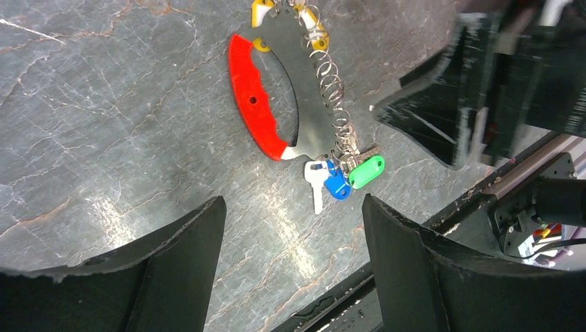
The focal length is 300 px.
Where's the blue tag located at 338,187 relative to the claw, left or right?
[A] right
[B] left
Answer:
A
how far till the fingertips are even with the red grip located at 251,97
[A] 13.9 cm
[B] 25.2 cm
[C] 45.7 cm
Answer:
A
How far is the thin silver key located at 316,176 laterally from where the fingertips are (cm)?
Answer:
2.0 cm right
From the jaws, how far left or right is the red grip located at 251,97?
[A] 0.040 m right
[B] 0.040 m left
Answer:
B
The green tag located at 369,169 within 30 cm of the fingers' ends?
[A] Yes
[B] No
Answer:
A
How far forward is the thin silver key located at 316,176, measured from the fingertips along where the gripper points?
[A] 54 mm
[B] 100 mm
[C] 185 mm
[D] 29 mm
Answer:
B
